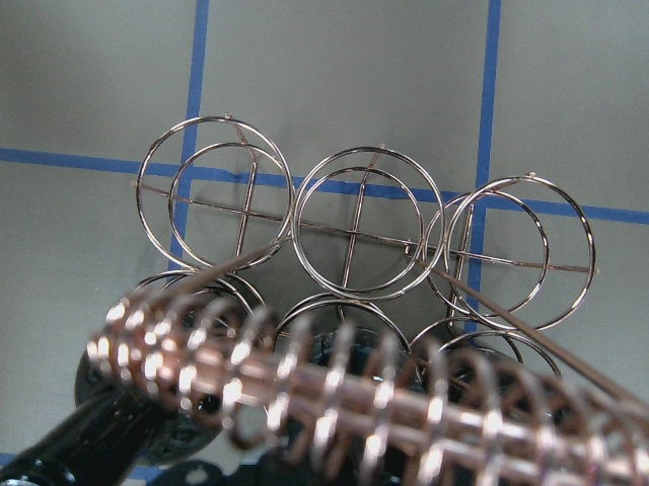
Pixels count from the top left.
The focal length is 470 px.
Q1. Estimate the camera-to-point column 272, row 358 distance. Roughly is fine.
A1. Roughly 15 centimetres.

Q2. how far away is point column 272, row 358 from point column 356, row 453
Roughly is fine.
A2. Just about 5 centimetres.

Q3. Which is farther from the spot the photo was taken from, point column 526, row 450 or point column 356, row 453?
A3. point column 356, row 453

